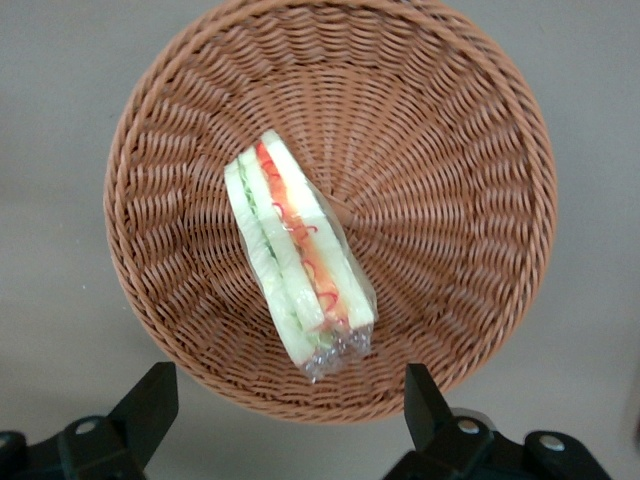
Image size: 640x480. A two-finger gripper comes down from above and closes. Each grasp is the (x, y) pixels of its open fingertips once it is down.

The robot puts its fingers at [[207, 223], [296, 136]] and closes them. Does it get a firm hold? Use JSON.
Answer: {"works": false, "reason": "slips"}

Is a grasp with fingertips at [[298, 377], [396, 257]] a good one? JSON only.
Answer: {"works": true}

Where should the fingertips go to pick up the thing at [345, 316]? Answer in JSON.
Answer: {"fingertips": [[247, 312], [362, 223]]}

